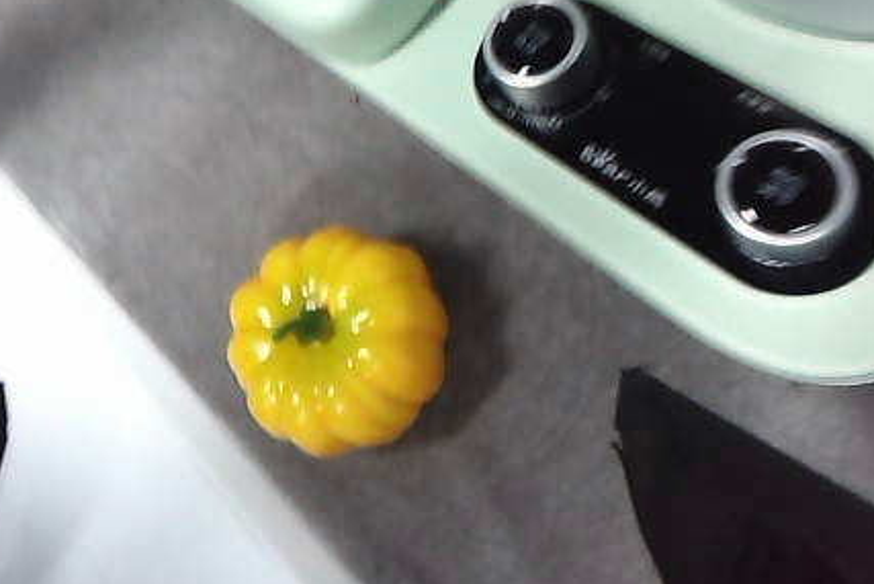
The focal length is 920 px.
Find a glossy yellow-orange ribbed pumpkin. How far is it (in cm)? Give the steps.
Location: (338, 341)
Edges: (234, 373), (446, 309)
Size in pixels = √((446 − 234)² + (373 − 309)²) = 221 px
Physical size ≈ 8.0 cm
Distance = focal length × physical size ÷ size in pixels = 920 × 8.0 ÷ 221 = 33.3 cm
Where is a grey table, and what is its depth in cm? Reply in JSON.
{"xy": [154, 164], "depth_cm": 45.1}
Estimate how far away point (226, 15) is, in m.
0.461
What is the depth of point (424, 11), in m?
0.329
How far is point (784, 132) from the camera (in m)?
0.250
